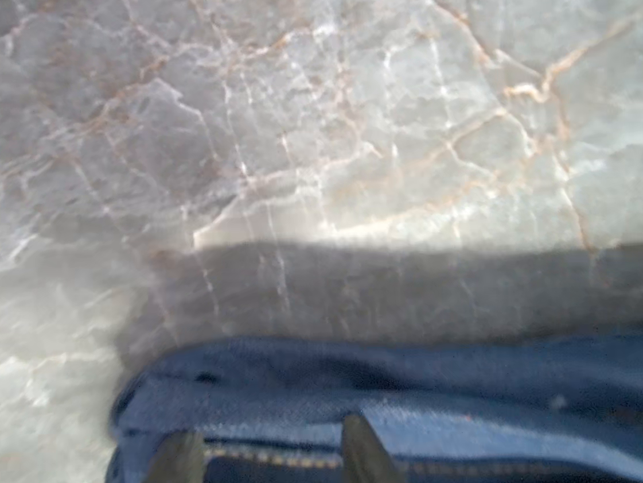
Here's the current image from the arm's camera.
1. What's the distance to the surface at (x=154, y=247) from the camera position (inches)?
4
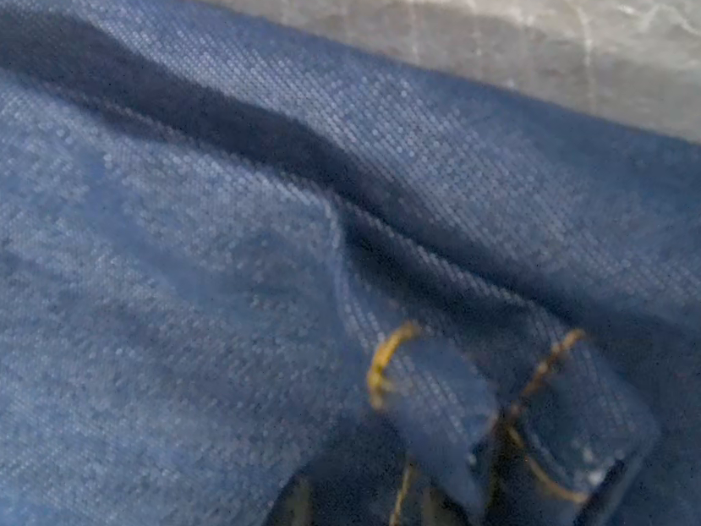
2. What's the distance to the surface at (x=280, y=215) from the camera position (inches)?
4
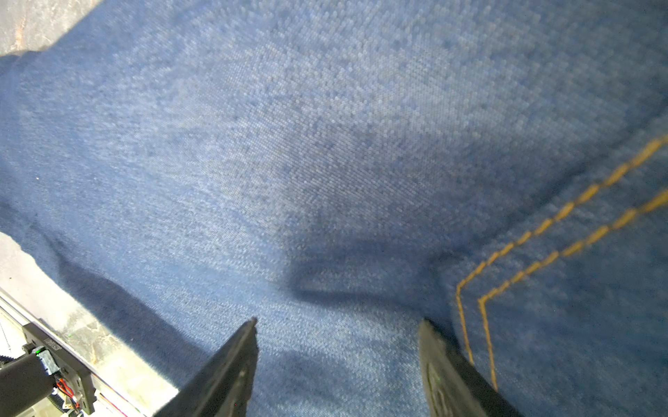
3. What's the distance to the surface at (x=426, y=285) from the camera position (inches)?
3
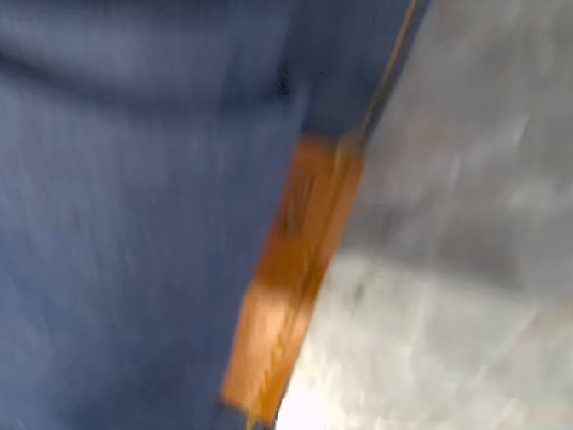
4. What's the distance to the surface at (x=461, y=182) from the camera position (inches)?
6
